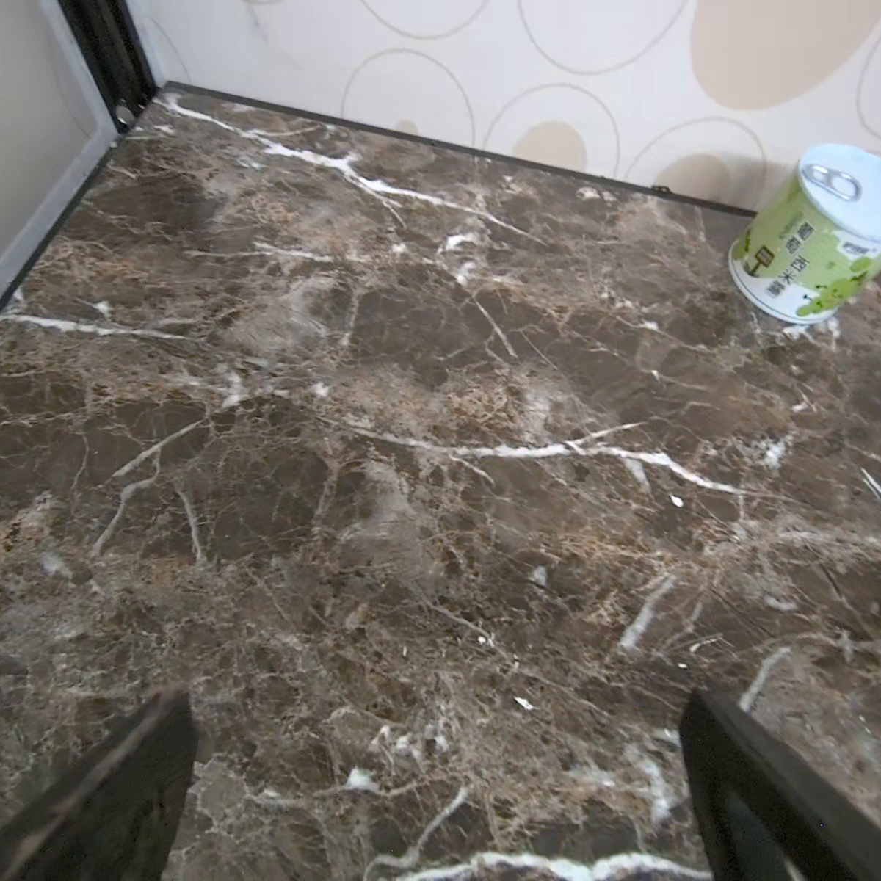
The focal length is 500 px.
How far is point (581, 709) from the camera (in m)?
0.203
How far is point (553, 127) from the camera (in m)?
0.366
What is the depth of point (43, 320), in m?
0.256
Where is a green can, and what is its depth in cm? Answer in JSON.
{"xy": [849, 215], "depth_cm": 26.5}
